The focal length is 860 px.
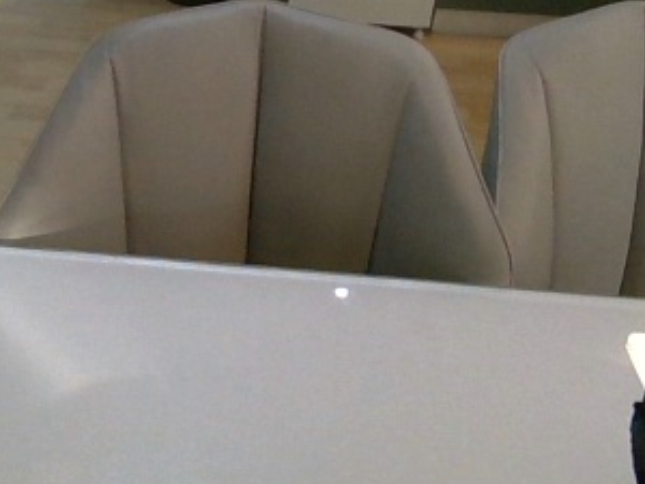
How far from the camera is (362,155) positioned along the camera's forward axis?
0.825 m

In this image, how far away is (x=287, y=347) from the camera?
67.9 cm

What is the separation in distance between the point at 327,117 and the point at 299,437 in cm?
34.1

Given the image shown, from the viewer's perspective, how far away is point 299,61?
815 millimetres

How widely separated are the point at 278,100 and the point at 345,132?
70 millimetres

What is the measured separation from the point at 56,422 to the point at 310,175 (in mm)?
363

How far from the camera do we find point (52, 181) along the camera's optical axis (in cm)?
77.2

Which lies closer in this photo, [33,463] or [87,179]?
[33,463]

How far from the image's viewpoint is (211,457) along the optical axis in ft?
1.849

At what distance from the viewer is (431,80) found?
0.812m

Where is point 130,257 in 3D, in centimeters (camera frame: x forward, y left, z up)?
(76.2, 17.4, -1.4)

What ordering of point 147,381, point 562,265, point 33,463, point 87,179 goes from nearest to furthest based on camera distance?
point 33,463
point 147,381
point 87,179
point 562,265

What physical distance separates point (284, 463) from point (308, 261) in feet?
1.067

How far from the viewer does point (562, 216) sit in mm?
898

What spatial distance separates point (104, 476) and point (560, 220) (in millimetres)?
546

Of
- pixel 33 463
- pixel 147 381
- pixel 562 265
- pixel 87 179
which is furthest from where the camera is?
pixel 562 265

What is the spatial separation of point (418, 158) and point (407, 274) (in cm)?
11.1

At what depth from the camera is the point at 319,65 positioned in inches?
32.05

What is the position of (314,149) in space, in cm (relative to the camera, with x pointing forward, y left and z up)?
(82.7, 0.9, 8.9)

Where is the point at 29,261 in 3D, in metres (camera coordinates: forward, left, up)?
(0.740, 0.261, -0.018)

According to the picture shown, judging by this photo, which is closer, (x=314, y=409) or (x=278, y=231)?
(x=314, y=409)

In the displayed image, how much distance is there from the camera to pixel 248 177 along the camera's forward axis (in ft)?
2.764
